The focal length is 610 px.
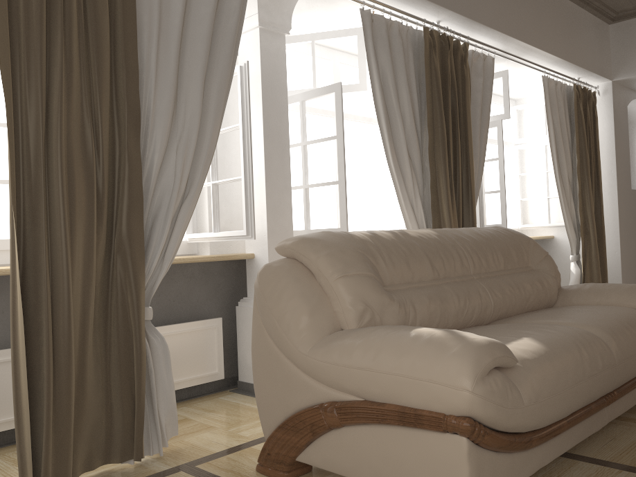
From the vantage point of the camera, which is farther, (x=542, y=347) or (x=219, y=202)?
(x=219, y=202)

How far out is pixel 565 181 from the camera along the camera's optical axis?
5.52m

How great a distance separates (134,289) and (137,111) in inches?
27.8

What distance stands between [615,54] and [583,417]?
487 centimetres

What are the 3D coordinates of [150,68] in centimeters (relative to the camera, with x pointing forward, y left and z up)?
(256, 70, 71)

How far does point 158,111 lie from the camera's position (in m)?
2.58

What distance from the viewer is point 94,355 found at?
235 centimetres

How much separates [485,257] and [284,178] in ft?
4.10

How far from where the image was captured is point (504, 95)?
5.14 m

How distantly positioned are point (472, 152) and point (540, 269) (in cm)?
117

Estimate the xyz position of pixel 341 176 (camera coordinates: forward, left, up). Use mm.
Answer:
(3637, -138, 370)

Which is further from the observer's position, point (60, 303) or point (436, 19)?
point (436, 19)

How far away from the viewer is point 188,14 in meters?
2.74

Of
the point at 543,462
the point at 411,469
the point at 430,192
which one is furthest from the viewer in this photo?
the point at 430,192

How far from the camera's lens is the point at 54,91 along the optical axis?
220 centimetres

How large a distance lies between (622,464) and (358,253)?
4.03 ft

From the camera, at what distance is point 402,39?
3850 mm

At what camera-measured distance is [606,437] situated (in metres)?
2.55

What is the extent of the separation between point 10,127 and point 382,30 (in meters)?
2.31

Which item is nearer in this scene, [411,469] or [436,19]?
[411,469]

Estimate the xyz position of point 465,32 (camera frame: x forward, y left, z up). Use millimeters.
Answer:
(4353, -1056, 1473)

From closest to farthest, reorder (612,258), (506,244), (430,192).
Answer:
(506,244)
(430,192)
(612,258)

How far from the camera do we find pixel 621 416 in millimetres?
2815
